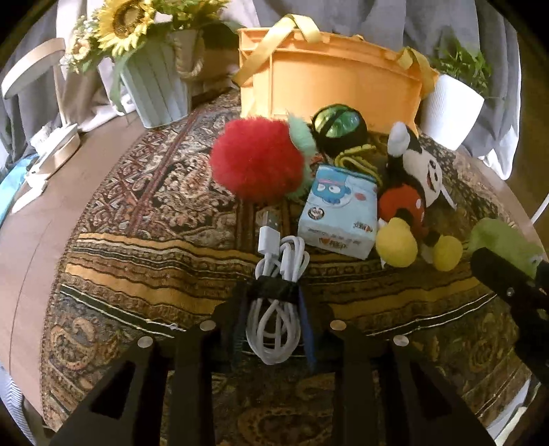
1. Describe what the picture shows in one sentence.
A black gripper reaches towards a bundled white cable on a patterned brown cloth, with a red fluffy item, a small light blue box, a plush toy, an orange basket and potted plants behind it.
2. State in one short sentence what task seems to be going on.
The gripper seems to be picking up a bundled white cable from the table.
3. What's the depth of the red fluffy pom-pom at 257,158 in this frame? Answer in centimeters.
~13.2 cm
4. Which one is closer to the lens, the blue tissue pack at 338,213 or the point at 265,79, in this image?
the blue tissue pack at 338,213
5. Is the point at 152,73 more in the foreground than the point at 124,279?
no
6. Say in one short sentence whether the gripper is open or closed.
The gripper looks partly open, with its fingers on either side of something.
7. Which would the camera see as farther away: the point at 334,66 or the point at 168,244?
the point at 334,66
